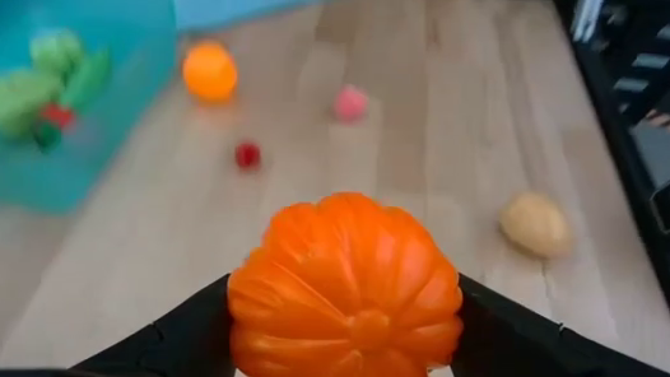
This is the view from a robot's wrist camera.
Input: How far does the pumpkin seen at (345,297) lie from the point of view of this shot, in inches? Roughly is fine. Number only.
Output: 3
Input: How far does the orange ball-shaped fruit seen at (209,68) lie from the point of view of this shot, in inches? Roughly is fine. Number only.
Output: 16
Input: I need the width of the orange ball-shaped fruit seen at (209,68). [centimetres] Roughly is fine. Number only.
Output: 5
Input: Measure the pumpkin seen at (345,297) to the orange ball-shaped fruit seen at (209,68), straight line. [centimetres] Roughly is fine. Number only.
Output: 37
